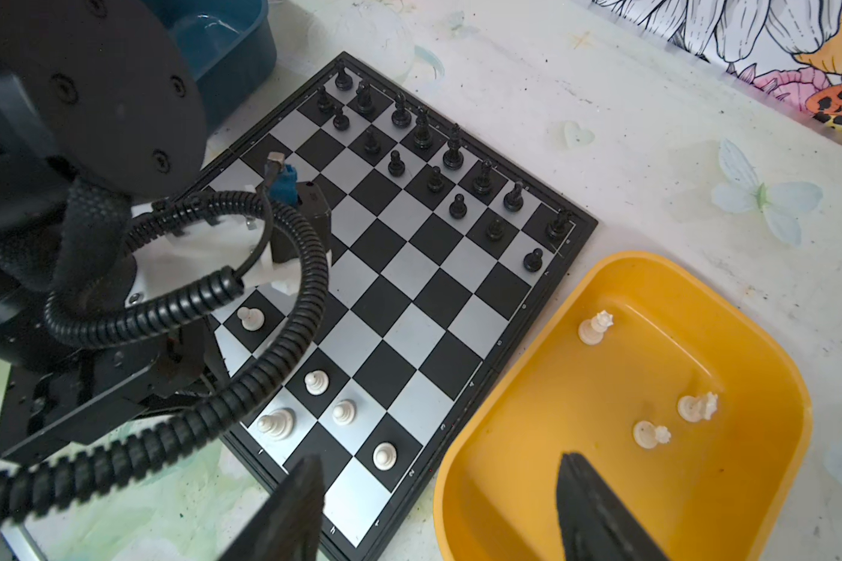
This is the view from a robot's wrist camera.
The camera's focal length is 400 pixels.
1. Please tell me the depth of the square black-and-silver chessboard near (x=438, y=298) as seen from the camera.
33.1 cm
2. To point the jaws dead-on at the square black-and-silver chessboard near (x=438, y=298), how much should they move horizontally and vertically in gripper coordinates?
Right 0.1 cm and down 9.8 cm
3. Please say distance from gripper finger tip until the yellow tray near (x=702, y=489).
29.5 cm
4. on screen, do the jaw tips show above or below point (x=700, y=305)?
Below
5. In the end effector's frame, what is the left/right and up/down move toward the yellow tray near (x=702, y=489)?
Right 19.1 cm and down 18.9 cm
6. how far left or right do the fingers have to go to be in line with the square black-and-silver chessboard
Right 0.1 cm
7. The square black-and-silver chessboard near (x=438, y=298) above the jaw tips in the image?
Yes
